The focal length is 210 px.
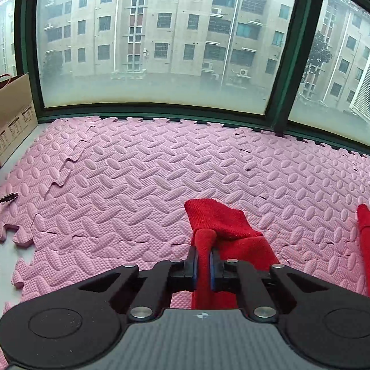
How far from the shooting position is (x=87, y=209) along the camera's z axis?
23.6 cm

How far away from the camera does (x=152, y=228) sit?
22.3 cm

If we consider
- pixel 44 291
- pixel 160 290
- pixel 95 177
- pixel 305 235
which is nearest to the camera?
pixel 160 290

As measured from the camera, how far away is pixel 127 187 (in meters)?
0.268

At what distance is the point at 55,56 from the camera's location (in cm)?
35.8

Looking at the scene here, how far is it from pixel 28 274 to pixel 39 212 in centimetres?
8.7

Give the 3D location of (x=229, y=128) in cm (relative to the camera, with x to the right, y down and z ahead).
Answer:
(8.8, -11.6, 41.5)

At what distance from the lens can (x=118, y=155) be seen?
31.4 centimetres

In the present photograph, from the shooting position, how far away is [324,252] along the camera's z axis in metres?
0.211

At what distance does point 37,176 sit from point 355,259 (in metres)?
0.478

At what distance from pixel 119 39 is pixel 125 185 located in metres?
0.322

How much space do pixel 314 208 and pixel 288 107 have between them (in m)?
0.249

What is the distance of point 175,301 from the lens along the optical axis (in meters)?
0.168

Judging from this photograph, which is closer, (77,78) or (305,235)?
(305,235)

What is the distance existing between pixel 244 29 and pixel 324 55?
19.5cm

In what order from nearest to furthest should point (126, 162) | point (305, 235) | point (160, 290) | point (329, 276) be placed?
point (160, 290), point (329, 276), point (305, 235), point (126, 162)

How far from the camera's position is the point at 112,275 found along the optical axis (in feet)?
0.275

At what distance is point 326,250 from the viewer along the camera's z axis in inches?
8.34

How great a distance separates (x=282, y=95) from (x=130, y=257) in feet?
1.369

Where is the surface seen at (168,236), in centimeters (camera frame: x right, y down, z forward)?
(-1.8, 5.4, 21.9)

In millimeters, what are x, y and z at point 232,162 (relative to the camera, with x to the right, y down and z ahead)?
(74, -36, 325)

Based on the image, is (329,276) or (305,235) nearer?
(329,276)

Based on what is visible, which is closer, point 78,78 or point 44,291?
point 44,291
